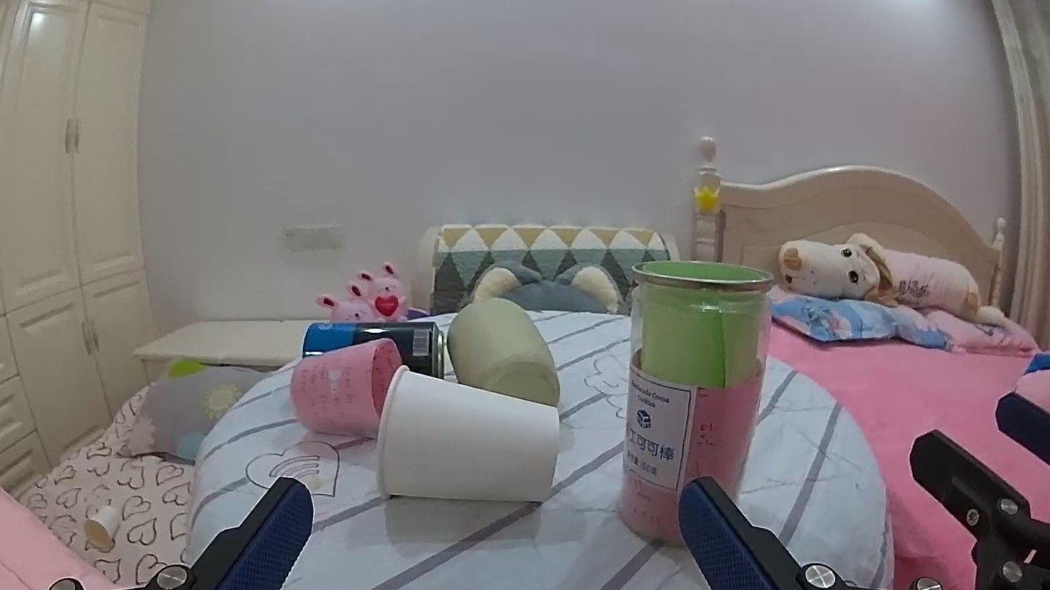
**Question:** After swapping the positions of the tall jar and the white paper cup located at [447, 440] in an editor, which side of the tall jar is the white paper cup located at [447, 440] on, left or right?
**Answer:** Right

**Question:** Which half of the picture would contain the pink cup located at [341, 387], left or right, after a flip that keeps the top and bottom edges where they are?
**Answer:** Right

**Question:** Flicking between left and right images of a stereo camera here, which would appear to jump more: the pink cup located at [341, 387] or the tall jar?
**Answer:** The tall jar

**Question:** Panning a tight window horizontally from the tall jar toward the white paper cup located at [447, 440]: is that a pan to the right or left?
**Answer:** Left

**Question:** A laser rangefinder at the camera fires one pulse that strikes both the pink cup located at [341, 387] and the tall jar. Does the reflection off the pink cup located at [341, 387] come back earlier?
**Answer:** No

**Question:** If you guide a person sharing the camera's view toward the pink cup located at [341, 387] by clock directions, with 12 straight ahead, is it closer to 3 o'clock or 9 o'clock?
**Answer:** 9 o'clock

